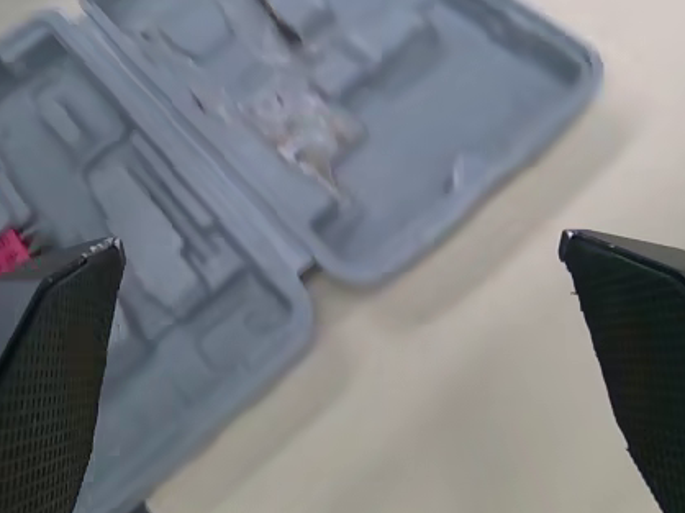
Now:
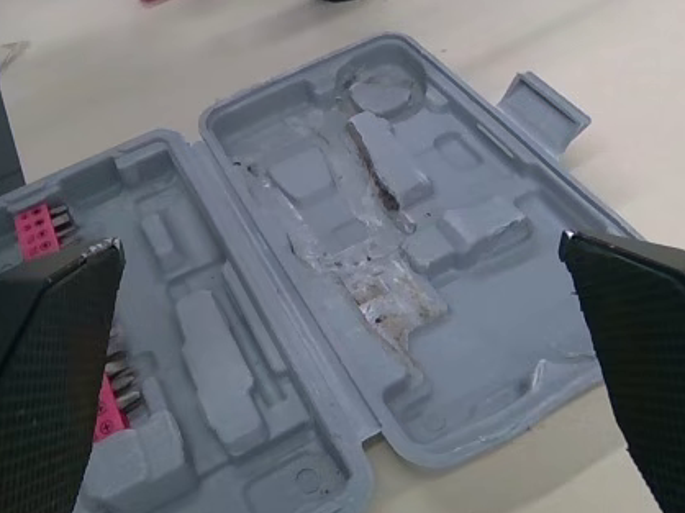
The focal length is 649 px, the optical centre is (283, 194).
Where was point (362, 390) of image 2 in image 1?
[292, 226]
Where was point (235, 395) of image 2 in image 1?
[168, 259]
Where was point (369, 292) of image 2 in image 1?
[284, 130]
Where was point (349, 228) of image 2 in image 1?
[255, 72]
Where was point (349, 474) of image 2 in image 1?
[291, 306]
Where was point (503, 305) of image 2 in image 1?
[419, 115]
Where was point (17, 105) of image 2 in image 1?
out of view
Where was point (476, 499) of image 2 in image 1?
[418, 301]
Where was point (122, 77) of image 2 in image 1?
out of view
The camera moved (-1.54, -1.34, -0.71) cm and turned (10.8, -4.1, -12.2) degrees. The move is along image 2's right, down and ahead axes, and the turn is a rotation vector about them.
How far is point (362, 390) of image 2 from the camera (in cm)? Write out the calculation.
In image 1: (292, 226)
Lens distortion: small
Corrected for the turn = (292, 226) rotated by (-10.8, 4.1, 12.2) degrees = (319, 357)
Disparity in x = 319 − 362 = -43 px
Pixels from centre = 319 − 283 = 36 px
Depth = (focal length × move right − pixels from centre × move ahead) ÷ disparity = (649 × (-1.54) − 36 × (-0.71)) ÷ (-43) = (-999.46 − (-25.56)) ÷ (-43) = -973.9 ÷ (-43) = 22.6 cm
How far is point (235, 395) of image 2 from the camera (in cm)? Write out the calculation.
In image 1: (168, 259)
Lens distortion: small
Corrected for the turn = (168, 259) rotated by (-10.8, 4.1, 12.2) degrees = (188, 362)
Disparity in x = 188 − 235 = -47 px
Pixels from centre = 188 − 283 = -95 px
Depth = (focal length × move right − pixels from centre × move ahead) ÷ disparity = (649 × (-1.54) − (-95) × (-0.71)) ÷ (-47) = (-999.46 − 67.45) ÷ (-47) = -1066.91 ÷ (-47) = 22.7 cm
